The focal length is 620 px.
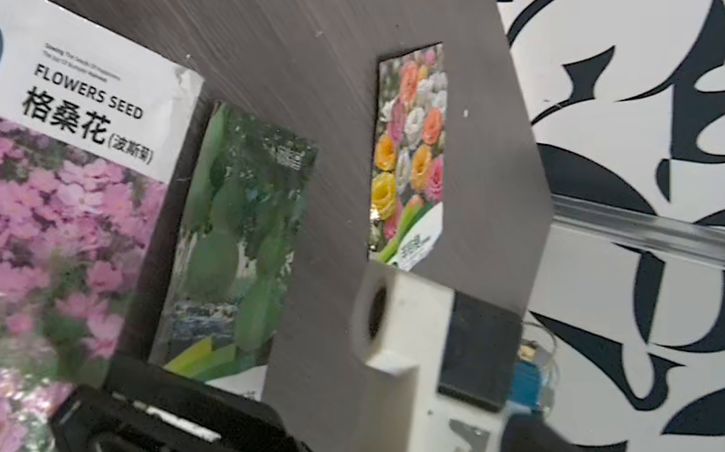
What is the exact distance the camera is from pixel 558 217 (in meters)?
1.001

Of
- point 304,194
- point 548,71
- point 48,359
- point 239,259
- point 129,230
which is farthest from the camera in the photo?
point 548,71

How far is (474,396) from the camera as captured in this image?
0.218 meters

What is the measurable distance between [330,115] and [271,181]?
7.0cm

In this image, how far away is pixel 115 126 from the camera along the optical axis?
238 mm

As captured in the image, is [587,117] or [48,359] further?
[587,117]

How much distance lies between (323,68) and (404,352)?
21.1 cm

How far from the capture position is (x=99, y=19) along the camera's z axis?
219 mm

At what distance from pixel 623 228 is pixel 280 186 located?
727 millimetres

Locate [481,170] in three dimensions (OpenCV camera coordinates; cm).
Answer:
(11.0, -5.7, 67.3)

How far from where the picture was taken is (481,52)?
2.000ft

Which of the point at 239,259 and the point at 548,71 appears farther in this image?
the point at 548,71

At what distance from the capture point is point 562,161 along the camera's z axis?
0.910 m

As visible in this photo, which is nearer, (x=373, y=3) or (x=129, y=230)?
(x=129, y=230)

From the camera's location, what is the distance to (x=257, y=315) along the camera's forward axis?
361mm

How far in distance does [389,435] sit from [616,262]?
82.6 centimetres

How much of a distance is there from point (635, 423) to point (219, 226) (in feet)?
2.434

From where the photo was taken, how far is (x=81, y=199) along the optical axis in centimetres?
23.2

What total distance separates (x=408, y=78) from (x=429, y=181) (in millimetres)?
105

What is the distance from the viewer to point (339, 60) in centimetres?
38.9

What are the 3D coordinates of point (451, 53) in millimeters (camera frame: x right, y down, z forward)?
(72, -139, 549)

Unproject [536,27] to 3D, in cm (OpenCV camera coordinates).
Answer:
(17.3, -19.7, 69.1)

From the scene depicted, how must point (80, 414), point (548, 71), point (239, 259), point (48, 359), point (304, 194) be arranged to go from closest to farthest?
point (80, 414) → point (48, 359) → point (239, 259) → point (304, 194) → point (548, 71)
